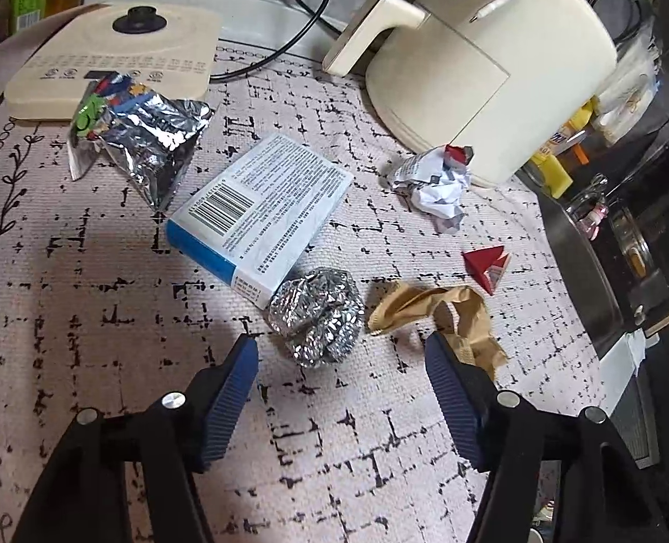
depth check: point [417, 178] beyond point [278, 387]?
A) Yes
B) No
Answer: A)
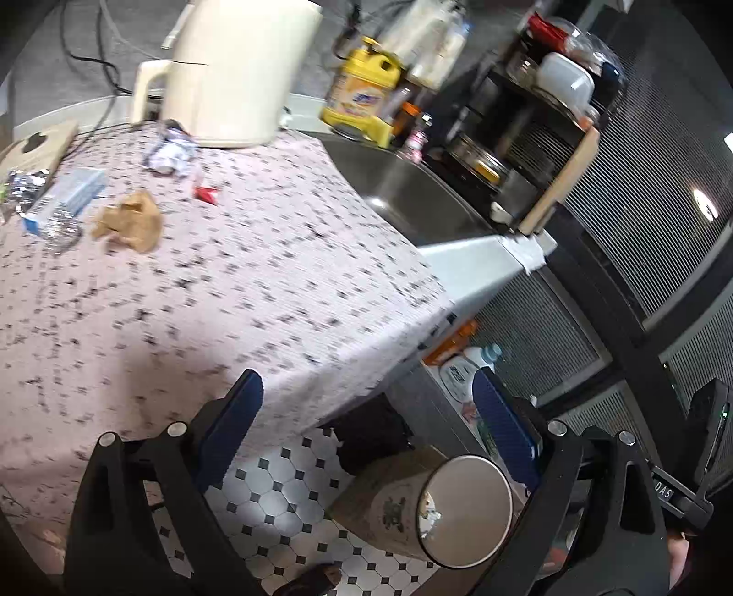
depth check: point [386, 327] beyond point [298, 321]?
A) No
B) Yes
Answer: B)
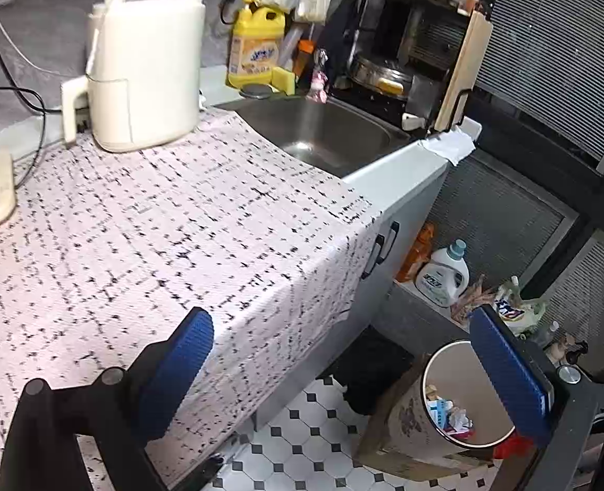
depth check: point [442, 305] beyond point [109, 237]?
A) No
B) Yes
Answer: B)
